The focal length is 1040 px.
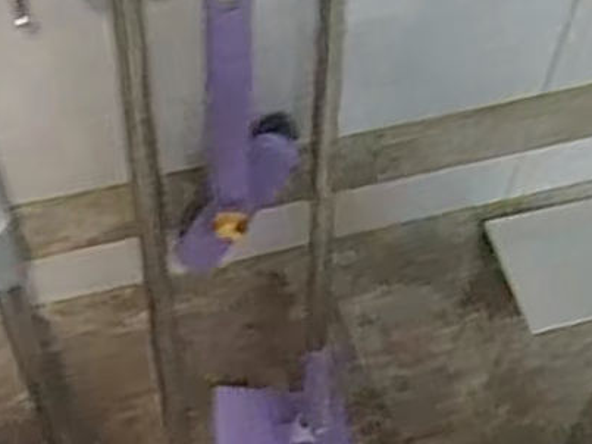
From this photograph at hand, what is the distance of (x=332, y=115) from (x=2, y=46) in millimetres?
198

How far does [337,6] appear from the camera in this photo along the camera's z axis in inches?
22.41

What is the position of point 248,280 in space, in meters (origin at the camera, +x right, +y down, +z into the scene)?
(-0.039, 0.047, 0.847)

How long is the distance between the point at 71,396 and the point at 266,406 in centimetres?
17.2

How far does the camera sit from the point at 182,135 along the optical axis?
658 mm

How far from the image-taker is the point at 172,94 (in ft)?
2.084

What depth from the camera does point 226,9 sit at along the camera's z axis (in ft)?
1.828

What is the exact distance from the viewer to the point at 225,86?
1.926 feet

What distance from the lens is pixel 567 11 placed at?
68.1 cm

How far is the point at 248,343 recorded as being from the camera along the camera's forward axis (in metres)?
0.884

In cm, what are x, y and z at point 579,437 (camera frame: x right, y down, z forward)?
(34.1, 26.0, 128.9)

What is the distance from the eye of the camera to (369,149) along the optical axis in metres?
0.722

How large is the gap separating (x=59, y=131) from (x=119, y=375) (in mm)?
325

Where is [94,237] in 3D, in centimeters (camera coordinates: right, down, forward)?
(-13.8, 1.1, 70.7)

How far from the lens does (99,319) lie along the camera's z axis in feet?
2.682

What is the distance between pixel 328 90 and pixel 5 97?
19.2cm
